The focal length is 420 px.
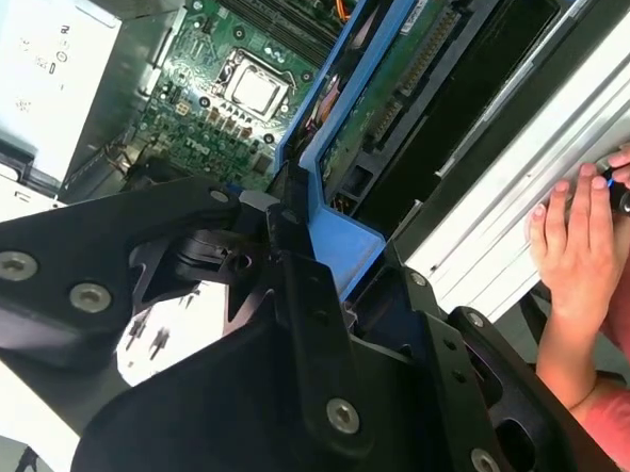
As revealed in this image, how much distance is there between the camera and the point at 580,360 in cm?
61.9

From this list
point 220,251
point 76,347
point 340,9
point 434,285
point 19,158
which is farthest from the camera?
point 434,285

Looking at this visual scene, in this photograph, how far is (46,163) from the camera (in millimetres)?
304

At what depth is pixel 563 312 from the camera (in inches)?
22.40

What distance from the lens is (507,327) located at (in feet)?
3.31

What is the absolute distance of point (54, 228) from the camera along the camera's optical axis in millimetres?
76

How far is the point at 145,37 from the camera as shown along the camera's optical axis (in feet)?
1.10

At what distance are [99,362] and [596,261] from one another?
57.0cm

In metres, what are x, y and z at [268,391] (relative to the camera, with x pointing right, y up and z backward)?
(-0.008, -0.027, -0.073)

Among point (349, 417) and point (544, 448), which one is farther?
point (544, 448)

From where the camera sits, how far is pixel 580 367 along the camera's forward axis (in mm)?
628

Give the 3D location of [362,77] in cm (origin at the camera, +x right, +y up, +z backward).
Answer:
(1.6, 5.4, -14.4)

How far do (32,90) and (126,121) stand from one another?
0.15 m

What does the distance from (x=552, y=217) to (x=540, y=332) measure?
540 millimetres

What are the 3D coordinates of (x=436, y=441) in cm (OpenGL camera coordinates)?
(2.1, -3.6, -7.5)

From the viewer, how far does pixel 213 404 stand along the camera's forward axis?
0.07m

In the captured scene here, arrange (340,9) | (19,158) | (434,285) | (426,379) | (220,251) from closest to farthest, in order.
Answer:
1. (426,379)
2. (220,251)
3. (19,158)
4. (340,9)
5. (434,285)

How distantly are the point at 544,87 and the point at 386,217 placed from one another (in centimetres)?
20.6

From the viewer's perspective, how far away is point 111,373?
0.07 meters

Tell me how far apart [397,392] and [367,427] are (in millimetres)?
21

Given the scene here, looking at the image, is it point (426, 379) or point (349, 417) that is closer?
point (349, 417)

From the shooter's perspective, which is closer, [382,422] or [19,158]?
[382,422]

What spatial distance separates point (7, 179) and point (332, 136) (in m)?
0.27
